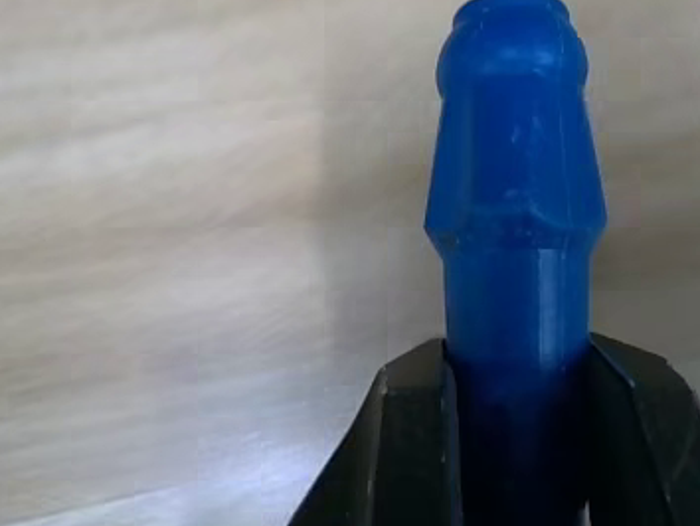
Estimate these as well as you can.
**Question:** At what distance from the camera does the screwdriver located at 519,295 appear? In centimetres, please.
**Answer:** The depth is 8.4cm.

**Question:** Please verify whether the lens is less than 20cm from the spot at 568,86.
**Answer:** yes

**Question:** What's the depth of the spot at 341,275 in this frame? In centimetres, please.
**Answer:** Maybe 12.2cm.

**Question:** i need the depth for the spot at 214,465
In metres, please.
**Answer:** Estimated at 0.117m.

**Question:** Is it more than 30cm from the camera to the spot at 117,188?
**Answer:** no

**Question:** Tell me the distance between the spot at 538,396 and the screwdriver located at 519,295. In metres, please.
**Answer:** Just about 0.011m.

